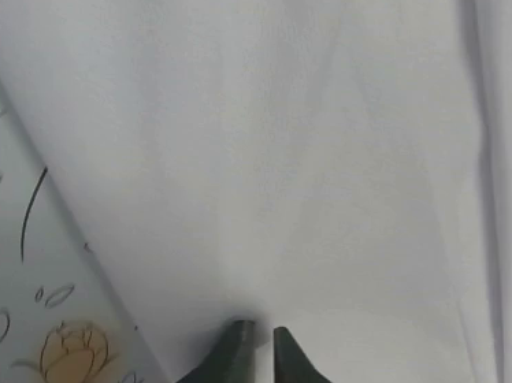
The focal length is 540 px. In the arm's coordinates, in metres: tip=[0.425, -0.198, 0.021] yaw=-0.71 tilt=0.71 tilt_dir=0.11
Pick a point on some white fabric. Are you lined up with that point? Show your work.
White fabric: pixel (273, 122)
Going straight down, the gripper lands at: (254, 330)
Error right in the image: about 0.006 m
Error up in the image: about 0.057 m
Image right, in the arm's axes = (cos(yaw), sin(yaw)) = (cos(-0.71), sin(-0.71)) = (0.758, -0.652)
Image up, in the arm's axes = (-sin(yaw), cos(yaw)) = (0.652, 0.758)
Move = error right * image right + error up * image up = 0.006 * (0.758, -0.652) + 0.057 * (0.652, 0.758) = (0.042, 0.039) m
Goal = tip + move = (0.425, -0.198) + (0.042, 0.039) = (0.467, -0.159) m
Length of the move = sqrt(0.042^2 + 0.039^2) = 0.057 m
Lined up (within 0.02 m)? 0.057 >= 0.02, so no
